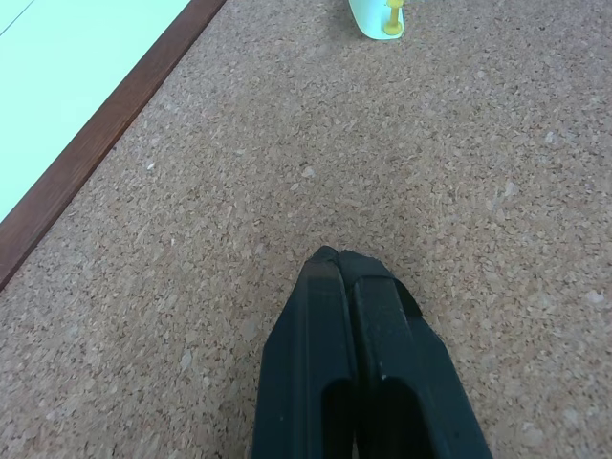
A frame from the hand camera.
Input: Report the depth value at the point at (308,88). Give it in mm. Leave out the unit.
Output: 145
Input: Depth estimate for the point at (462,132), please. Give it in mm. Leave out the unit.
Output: 123
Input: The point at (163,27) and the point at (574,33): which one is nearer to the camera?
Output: point at (574,33)
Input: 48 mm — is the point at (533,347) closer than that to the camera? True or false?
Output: False.
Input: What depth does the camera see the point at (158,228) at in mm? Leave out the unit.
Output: 121
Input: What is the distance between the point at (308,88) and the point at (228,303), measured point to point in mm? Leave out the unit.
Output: 89
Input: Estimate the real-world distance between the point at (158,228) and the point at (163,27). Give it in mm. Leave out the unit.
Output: 123
